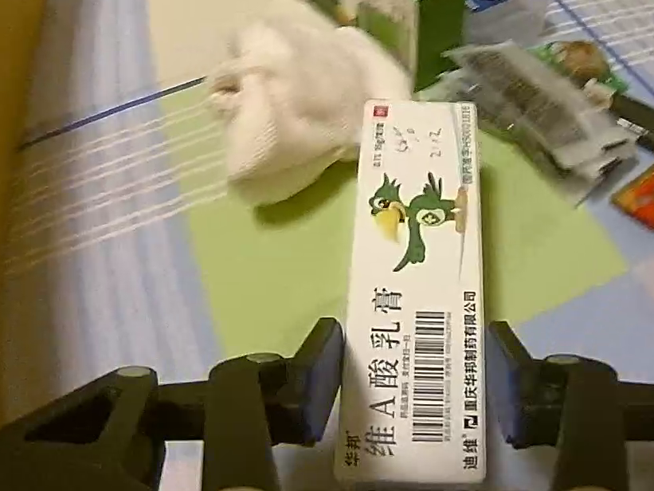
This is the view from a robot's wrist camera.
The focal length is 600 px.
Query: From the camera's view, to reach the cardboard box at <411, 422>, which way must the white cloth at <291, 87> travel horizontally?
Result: right
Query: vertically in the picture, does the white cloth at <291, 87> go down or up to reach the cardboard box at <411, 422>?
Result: down
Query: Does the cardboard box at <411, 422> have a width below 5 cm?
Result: yes
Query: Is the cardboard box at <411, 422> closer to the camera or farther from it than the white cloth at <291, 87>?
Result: closer
